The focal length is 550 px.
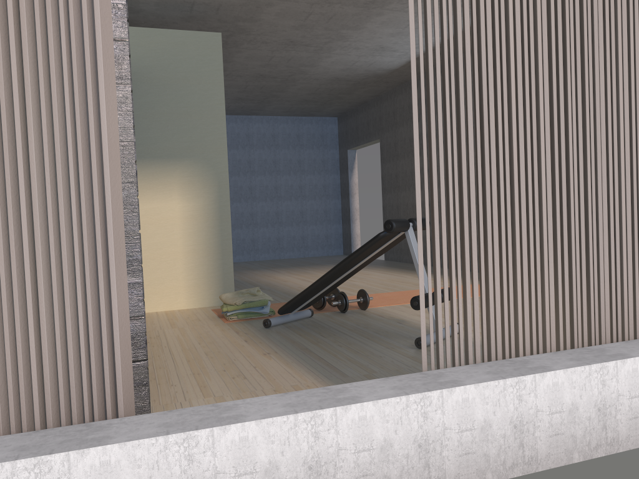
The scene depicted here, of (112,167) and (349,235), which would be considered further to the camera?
(349,235)

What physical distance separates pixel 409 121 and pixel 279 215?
11.4 ft

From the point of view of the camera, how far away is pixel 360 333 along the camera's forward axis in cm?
366

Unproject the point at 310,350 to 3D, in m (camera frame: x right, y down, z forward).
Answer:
(-0.05, 0.65, 3.26)

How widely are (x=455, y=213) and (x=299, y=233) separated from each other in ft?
29.7

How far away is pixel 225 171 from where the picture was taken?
5130 mm

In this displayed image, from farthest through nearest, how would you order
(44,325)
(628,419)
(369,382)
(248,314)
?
(248,314) → (628,419) → (369,382) → (44,325)

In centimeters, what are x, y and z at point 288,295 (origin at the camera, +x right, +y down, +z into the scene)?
(-31, 57, 559)

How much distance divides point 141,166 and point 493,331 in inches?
150

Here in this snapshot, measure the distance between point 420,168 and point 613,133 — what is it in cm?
607

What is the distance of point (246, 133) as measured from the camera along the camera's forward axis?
1049 cm

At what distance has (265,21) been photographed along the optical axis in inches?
219

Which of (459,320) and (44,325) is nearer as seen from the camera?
(44,325)

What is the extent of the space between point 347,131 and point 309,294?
7281 millimetres

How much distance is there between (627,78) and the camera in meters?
2.09

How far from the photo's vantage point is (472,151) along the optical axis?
1874 millimetres

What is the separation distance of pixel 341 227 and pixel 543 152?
9215mm

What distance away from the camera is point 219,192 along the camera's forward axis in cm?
511

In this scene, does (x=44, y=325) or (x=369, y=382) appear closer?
(x=44, y=325)

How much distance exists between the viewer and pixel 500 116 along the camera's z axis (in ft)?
6.26

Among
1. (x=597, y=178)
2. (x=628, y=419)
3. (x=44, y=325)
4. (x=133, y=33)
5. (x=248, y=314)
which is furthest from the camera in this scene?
(x=133, y=33)

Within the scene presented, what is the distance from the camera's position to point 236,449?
4.65 ft

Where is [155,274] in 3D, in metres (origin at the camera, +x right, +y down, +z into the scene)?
(-1.47, 0.31, 4.94)
